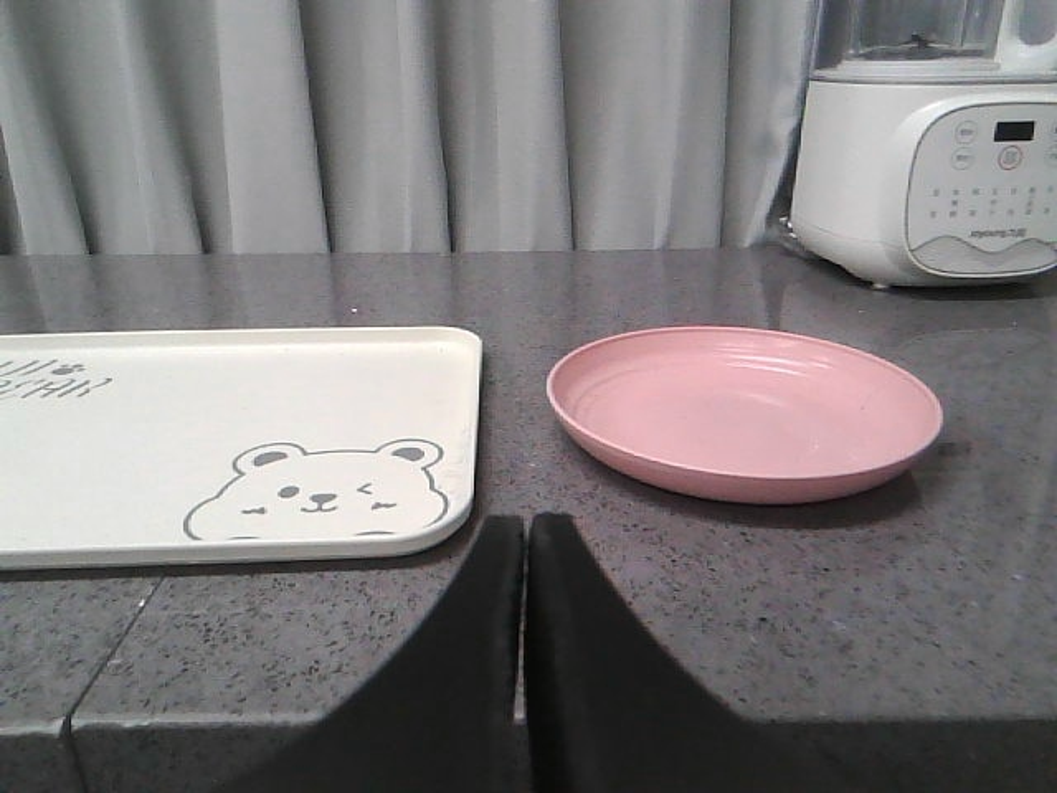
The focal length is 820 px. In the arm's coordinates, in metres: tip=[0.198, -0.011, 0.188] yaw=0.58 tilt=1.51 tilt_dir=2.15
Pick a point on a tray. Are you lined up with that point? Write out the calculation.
Tray: at (159, 446)
Going straight down, the gripper lands: below the picture
Offset right in the picture ≈ -0.191 m
Offset up in the picture ≈ 0.282 m
Picture right, in the arm's axes = (cos(yaw), sin(yaw)) = (cos(0.58), sin(0.58)) = (0.836, 0.548)
Picture up, in the arm's axes = (-sin(yaw), cos(yaw)) = (-0.548, 0.836)
Move = offset right · picture right + offset up · picture up = -0.191 · (0.836, 0.548) + 0.282 · (-0.548, 0.836) = (-0.314, 0.131) m
Goal = tip + move = (0.198, -0.011) + (-0.314, 0.131) = (-0.116, 0.120) m
Length of the move = √((-0.314)² + 0.131²) = 0.340 m
Lined up (within 0.02 m)? 0.340 ≥ 0.02, so no
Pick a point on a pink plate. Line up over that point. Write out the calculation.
Pink plate: at (724, 413)
Going straight down, the gripper lands: below the picture
Offset right in the picture ≈ 0.111 m
Offset up in the picture ≈ 0.303 m
Picture right, in the arm's axes = (cos(yaw), sin(yaw)) = (cos(0.58), sin(0.58)) = (0.836, 0.548)
Picture up, in the arm's axes = (-sin(yaw), cos(yaw)) = (-0.548, 0.836)
Move = offset right · picture right + offset up · picture up = 0.111 · (0.836, 0.548) + 0.303 · (-0.548, 0.836) = (-0.073, 0.314) m
Goal = tip + move = (0.198, -0.011) + (-0.073, 0.314) = (0.125, 0.303) m
Length of the move = √((-0.073)² + 0.314²) = 0.322 m
Lined up to begin with (within 0.02 m)? 0.322 ≥ 0.02, so no
